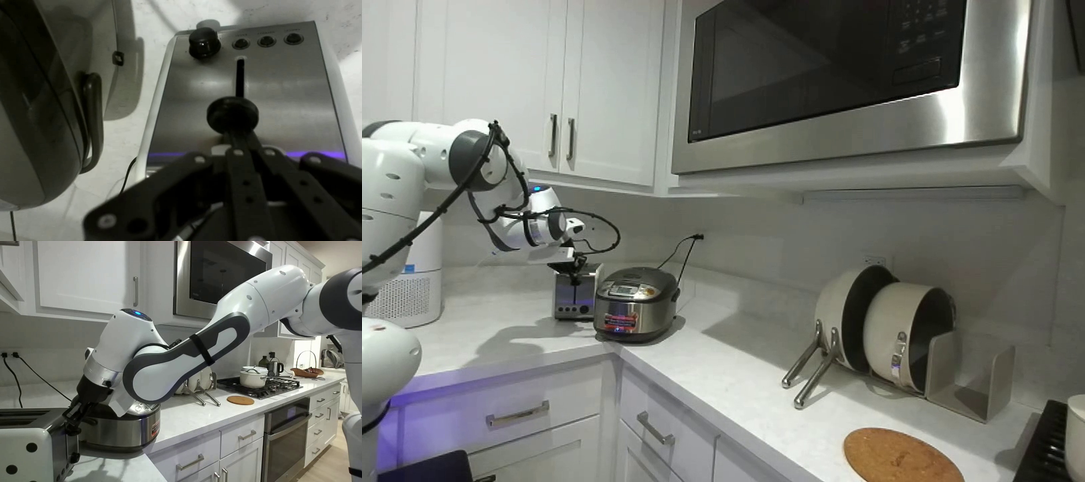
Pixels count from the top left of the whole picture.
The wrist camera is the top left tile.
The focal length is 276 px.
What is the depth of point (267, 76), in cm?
21.6
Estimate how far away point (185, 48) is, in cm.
26.0
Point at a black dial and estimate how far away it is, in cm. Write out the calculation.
Position in the image: (204, 42)
Edge pixels: (200, 27), (206, 58)
Apparent size = sqrt((206 - 200)^2 + (58 - 27)^2) = 32 px
Real size: about 2.8 cm
Distance = focal length * real size / apparent size = 276 * 2.8 / 32 = 24.1 cm
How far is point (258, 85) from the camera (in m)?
0.213
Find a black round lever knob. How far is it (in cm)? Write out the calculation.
Position in the image: (232, 113)
Edge pixels: (206, 113), (258, 119)
Apparent size = sqrt((258 - 206)^2 + (119 - 113)^2) = 52 px
Real size: about 3.2 cm
Distance = focal length * real size / apparent size = 276 * 3.2 / 52 = 17.0 cm
